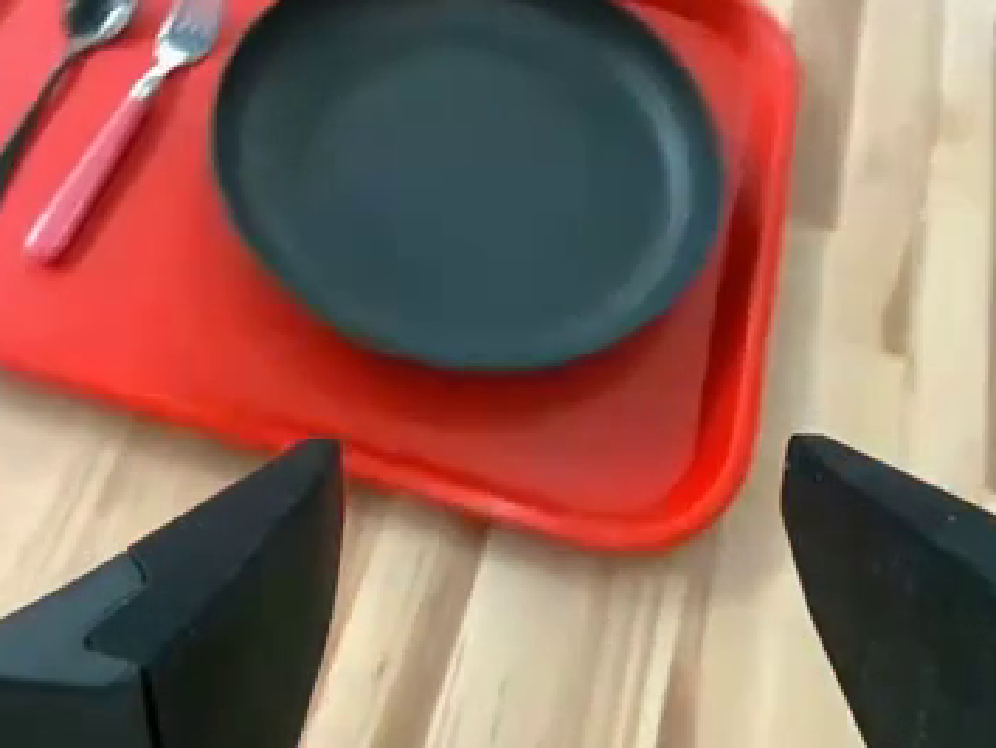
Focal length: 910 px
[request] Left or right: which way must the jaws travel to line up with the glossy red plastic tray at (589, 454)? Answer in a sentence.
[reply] It's right for the glossy red plastic tray.
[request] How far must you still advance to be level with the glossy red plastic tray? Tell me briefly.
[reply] 27.9 cm more.
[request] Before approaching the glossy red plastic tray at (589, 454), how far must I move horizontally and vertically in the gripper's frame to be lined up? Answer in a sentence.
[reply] It's 3.3 cm to the right and 14.5 cm down.
